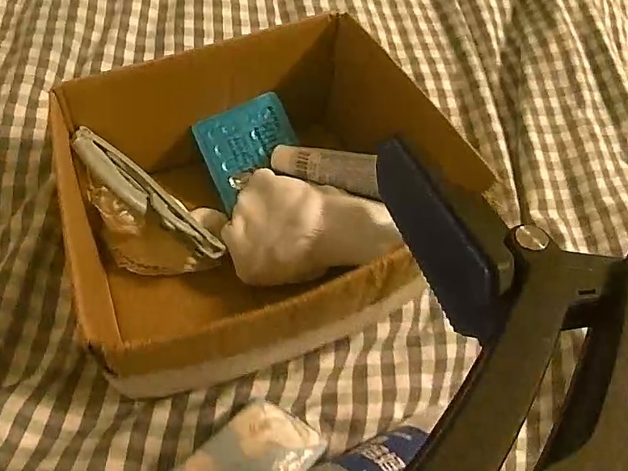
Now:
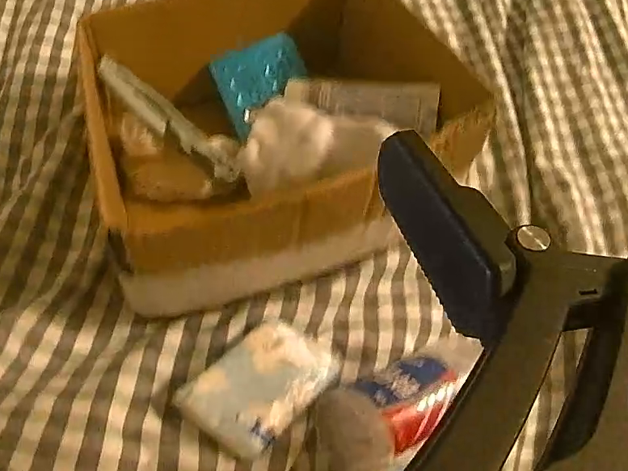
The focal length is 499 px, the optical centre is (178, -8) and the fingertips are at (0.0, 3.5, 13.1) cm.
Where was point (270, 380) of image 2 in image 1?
[257, 463]
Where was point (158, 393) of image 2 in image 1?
out of view
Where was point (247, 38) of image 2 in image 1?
[232, 100]
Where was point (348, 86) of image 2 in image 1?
[339, 155]
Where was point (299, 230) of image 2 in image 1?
[287, 326]
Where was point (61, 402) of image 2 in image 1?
out of view
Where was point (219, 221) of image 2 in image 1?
[202, 333]
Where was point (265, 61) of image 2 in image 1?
[251, 124]
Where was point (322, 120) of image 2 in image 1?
[312, 196]
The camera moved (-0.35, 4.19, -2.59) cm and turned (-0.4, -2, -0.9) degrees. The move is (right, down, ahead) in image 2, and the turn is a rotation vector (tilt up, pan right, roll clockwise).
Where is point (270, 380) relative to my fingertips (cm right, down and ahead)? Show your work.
Match in image 1: (257, 463)
Lens distortion: too large to triangulate
Depth: about 18.6 cm
Right of the camera: about 4.5 cm
Down from the camera: about 19.0 cm
From the fingertips = (right, down, depth) - fingertips = (4.5, 19.0, 18.6) - (0.0, 3.5, 13.1) = (4.5, 15.5, 5.5) cm
If I closed now, would that point be between the fingertips? no
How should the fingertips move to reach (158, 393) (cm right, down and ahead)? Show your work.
Match in image 1: out of view, so can't triangulate
Depth: about 19.5 cm
Right of the camera: about -1.0 cm
Down from the camera: about 20.6 cm
From the fingertips = (right, down, depth) - fingertips = (-1.0, 20.6, 19.5) - (0.0, 3.5, 13.1) = (-1.0, 17.1, 6.4) cm
If I closed now, would that point be between the fingertips? no
